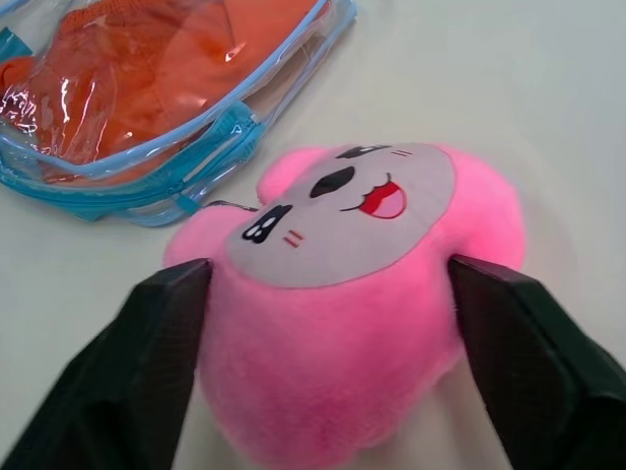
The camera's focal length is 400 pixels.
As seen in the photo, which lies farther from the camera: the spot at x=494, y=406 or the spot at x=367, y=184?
spot at x=367, y=184

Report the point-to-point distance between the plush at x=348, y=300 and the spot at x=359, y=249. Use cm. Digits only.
1.2

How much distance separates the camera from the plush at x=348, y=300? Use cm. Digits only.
7.9

